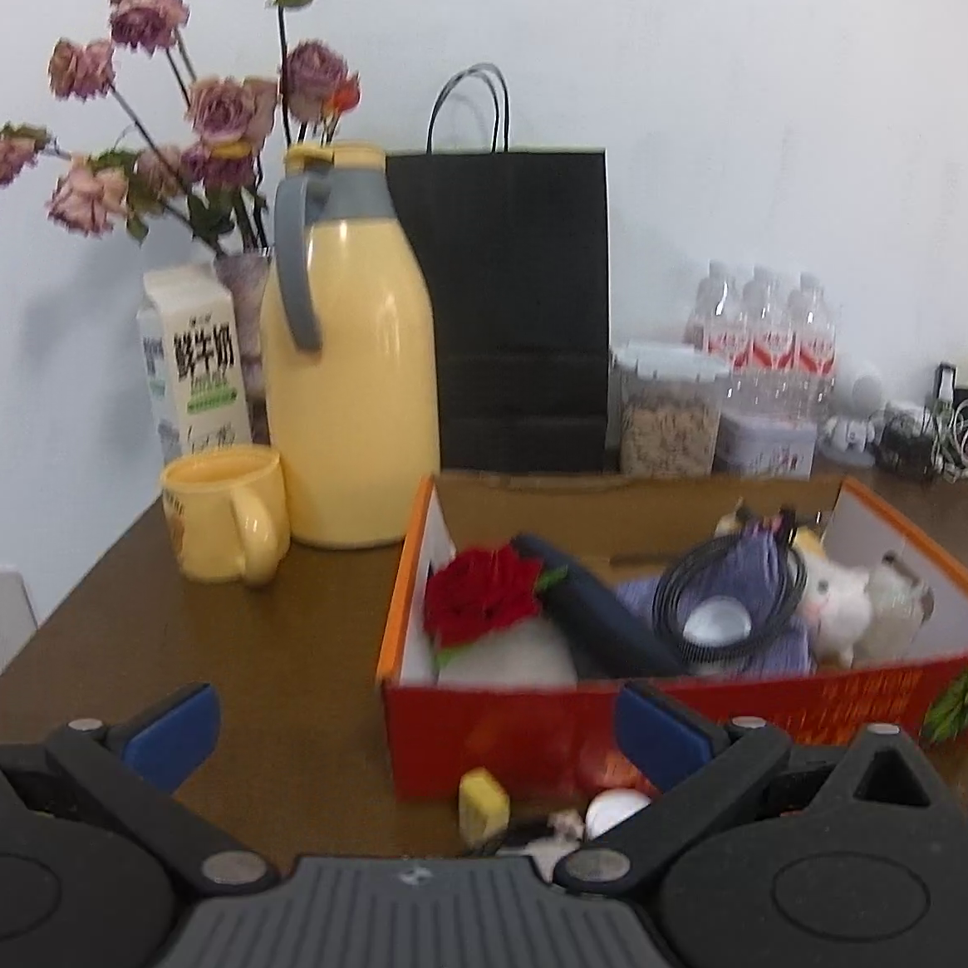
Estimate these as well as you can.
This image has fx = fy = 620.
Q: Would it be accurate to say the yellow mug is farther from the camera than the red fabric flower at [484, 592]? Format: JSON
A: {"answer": "yes"}
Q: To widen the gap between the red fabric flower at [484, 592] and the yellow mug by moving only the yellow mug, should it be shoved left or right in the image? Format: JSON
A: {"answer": "left"}
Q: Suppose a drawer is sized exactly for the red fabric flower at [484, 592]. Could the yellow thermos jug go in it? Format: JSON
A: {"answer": "no"}
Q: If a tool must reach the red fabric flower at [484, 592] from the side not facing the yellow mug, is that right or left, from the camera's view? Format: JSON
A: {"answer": "right"}
